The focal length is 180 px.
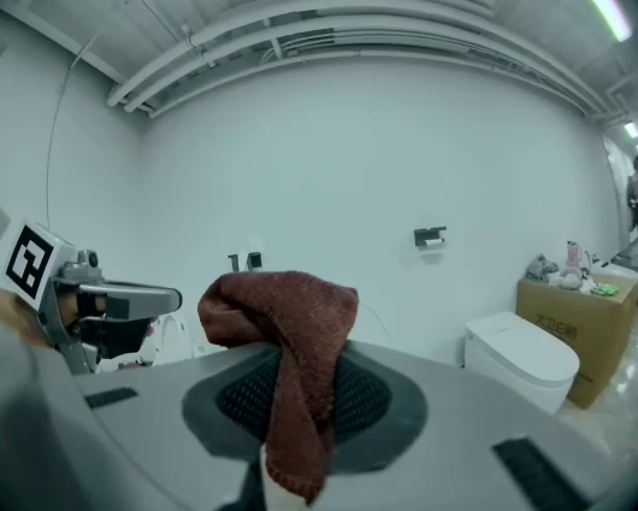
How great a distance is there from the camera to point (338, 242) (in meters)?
1.082

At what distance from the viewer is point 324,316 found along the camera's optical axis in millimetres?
83

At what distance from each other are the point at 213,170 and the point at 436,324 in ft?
6.163

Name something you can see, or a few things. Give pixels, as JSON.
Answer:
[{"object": "cloth", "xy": [289, 316]}]

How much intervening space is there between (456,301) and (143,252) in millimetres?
2467

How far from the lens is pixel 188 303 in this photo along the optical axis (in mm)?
1179

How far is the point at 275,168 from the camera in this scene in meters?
1.079

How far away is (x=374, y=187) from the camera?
1.046 meters

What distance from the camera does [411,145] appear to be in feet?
3.312

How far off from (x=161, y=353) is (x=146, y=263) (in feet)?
2.720

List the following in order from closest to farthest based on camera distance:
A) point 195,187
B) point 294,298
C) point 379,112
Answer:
point 294,298 → point 379,112 → point 195,187

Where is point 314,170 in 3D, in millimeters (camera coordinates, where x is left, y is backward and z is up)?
(22, -1065, 530)

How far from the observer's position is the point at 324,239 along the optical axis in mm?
1086

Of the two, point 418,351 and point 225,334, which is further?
point 418,351

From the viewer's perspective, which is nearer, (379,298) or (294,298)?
(294,298)

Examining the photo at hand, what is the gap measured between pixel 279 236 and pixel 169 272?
98.4 cm

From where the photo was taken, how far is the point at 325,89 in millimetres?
1025

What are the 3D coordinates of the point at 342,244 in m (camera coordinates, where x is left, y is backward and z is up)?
(-0.141, -1.081, 0.068)
